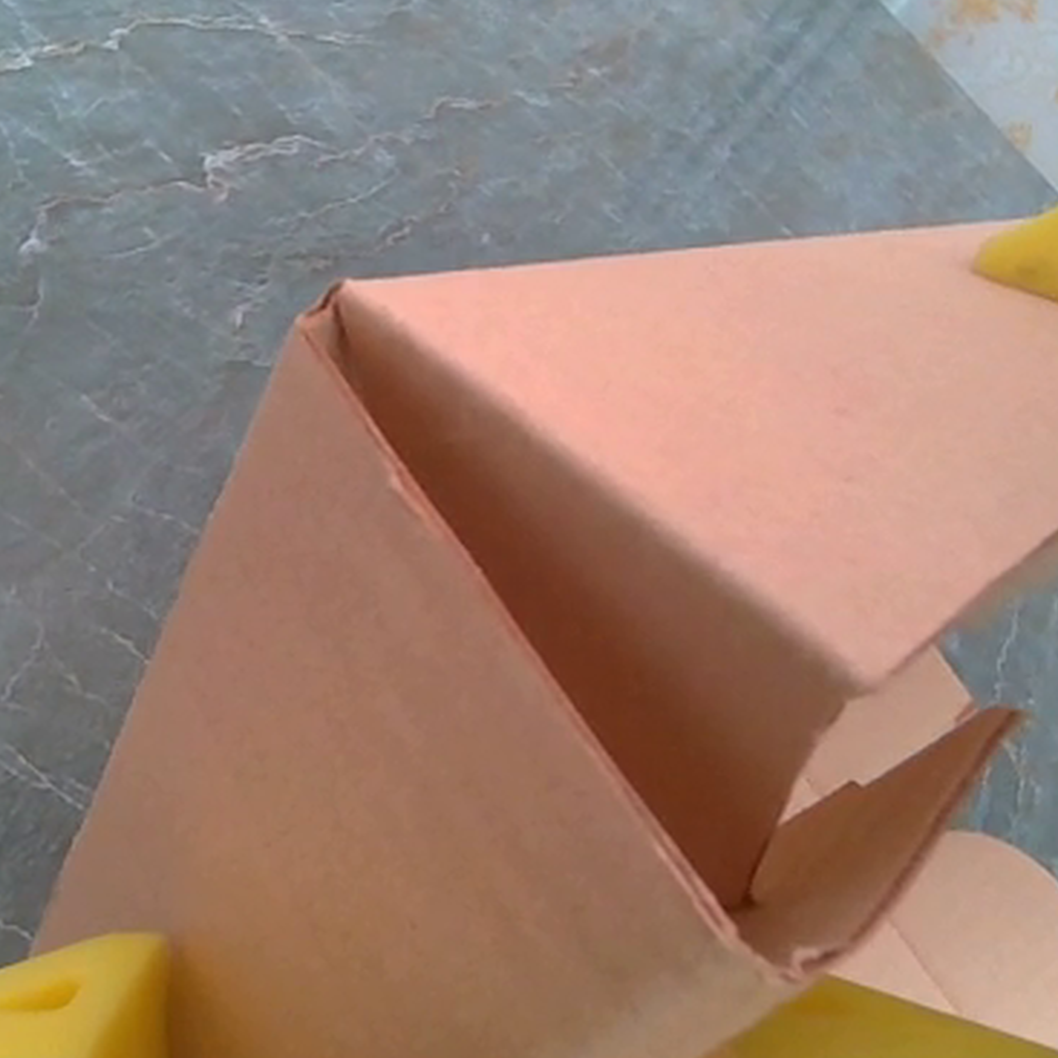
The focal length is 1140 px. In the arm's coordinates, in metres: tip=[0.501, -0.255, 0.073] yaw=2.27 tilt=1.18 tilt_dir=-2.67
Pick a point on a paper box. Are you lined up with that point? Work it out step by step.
Paper box: pixel (566, 543)
Going straight down, the gripper lands at: (409, 993)
Gap right in the image ≈ -0.014 m (measured parallel to the ground, though from here the point appears right of the landing spot)
Gap up in the image ≈ 0.012 m
Image right, in the arm's axes = (cos(yaw), sin(yaw)) = (cos(2.27), sin(2.27)) = (-0.644, 0.765)
Image up, in the arm's axes = (-sin(yaw), cos(yaw)) = (-0.765, -0.644)
Move = gap right × image right + gap up × image up = -0.014 × (-0.644, 0.765) + 0.012 × (-0.765, -0.644) = (0.000, -0.018) m
Target = tip + move = (0.501, -0.255) + (0.000, -0.018) = (0.501, -0.273) m
Distance to move = √(0.000² + (-0.018)²) = 0.018 m
Lined up (within 0.02 m)? 0.018 < 0.02, so yes
